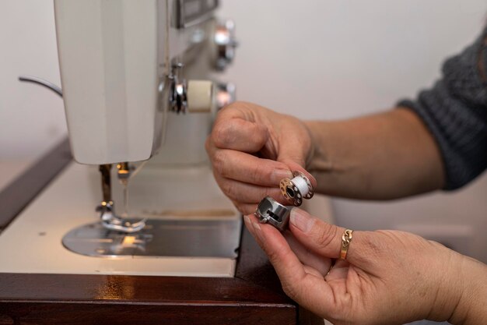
- What is the direct line distance between the spot at pixel [163, 206] and the gold ring at [345, 243] in cm? Reply in plain English.
- That's roughly 22.3 cm.
- Say which is more distant from the camera: the metal needle plate at [160, 239] or the gold ring at [345, 243]. Reply in plain English.
- I'd go with the metal needle plate.
- How far does the spot at pixel [84, 110] lie from the point of view of this shot in cm? Reply in plain English.
- I'd estimate 65.6 cm.
